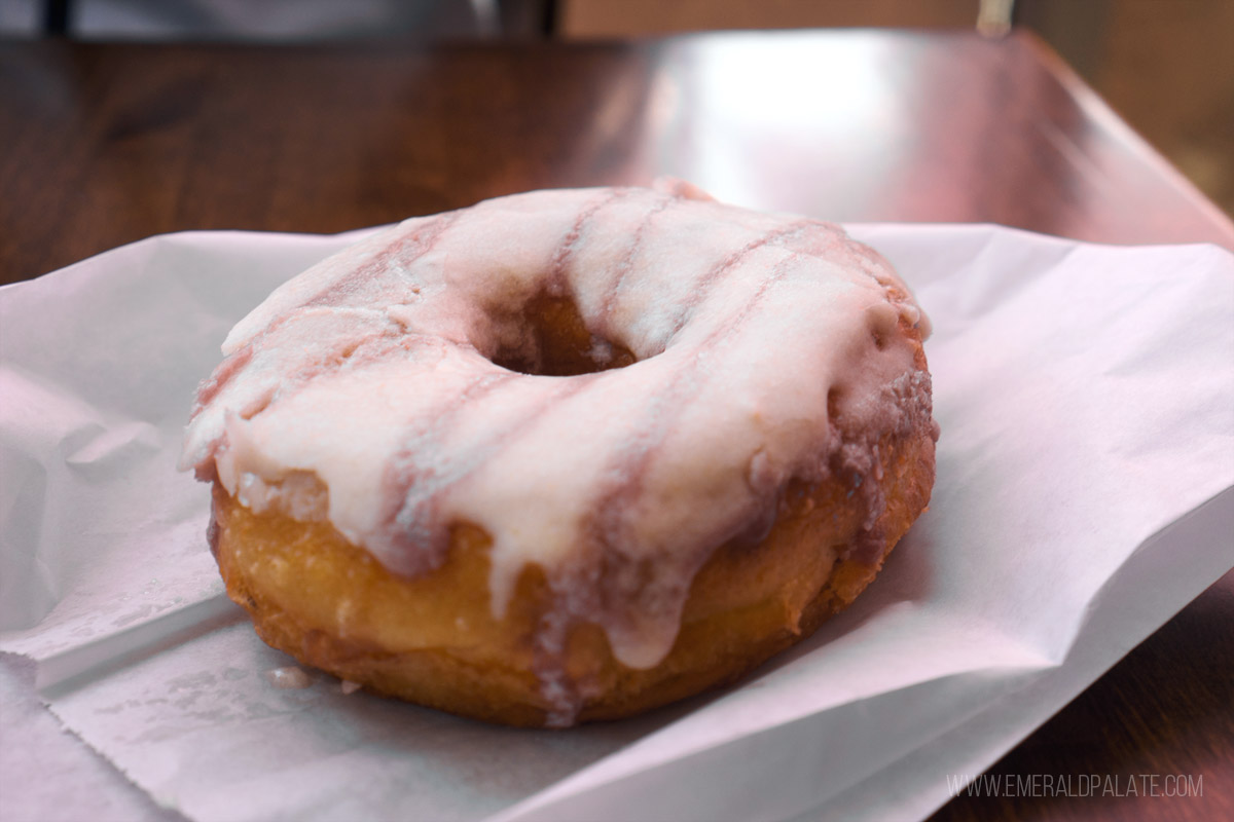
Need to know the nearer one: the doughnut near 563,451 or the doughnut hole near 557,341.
the doughnut
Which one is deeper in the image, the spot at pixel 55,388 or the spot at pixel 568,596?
the spot at pixel 55,388
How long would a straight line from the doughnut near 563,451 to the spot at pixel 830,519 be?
about 3.6 cm
